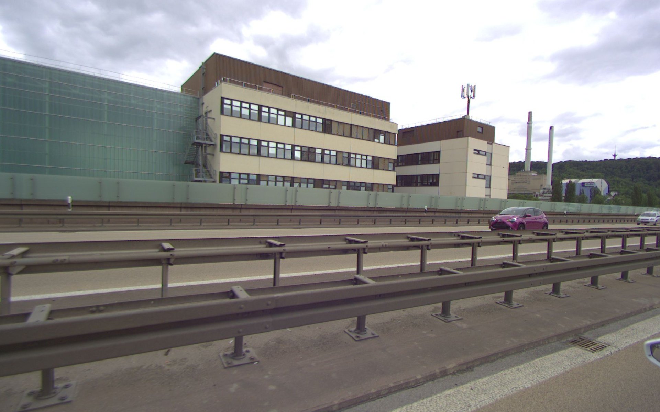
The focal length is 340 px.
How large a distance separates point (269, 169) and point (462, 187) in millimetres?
33679

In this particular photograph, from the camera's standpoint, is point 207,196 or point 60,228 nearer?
point 60,228

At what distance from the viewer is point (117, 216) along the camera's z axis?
15612mm

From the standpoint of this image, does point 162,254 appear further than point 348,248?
No

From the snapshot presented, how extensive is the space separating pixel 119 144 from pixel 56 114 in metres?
6.37

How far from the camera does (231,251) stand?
4091 mm

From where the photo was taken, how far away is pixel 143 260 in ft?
13.2

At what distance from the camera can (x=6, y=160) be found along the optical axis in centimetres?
3469

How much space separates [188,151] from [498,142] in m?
54.5

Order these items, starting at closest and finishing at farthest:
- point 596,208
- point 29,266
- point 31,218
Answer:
point 29,266
point 31,218
point 596,208

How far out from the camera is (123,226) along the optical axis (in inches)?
559

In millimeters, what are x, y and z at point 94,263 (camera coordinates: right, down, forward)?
(-2648, 593, 3766)

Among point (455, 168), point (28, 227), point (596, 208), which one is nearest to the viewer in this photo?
point (28, 227)

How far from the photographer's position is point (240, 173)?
4187 cm

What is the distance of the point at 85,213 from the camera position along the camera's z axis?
13948 millimetres

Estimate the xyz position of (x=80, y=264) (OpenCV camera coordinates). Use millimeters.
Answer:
(-2763, 591, 3720)

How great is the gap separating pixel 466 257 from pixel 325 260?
10.7 feet

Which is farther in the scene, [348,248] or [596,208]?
[596,208]

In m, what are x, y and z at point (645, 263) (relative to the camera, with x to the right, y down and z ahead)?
(7.12, 1.20, 7.70)

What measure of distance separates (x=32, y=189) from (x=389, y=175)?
49.1 metres

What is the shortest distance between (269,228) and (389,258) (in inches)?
366

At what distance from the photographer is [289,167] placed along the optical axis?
45.8m

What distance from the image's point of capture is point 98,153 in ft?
129
